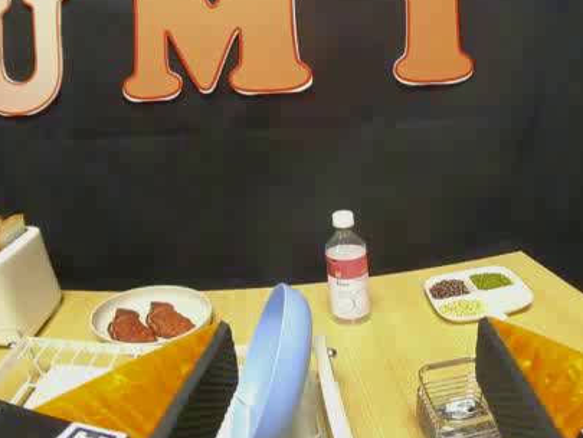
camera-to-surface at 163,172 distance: 0.830 metres
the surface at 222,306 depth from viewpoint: 0.752 metres
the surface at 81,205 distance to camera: 0.858 metres
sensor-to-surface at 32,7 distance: 0.734 metres
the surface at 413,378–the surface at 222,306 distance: 0.349 metres
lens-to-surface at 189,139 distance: 0.809 metres
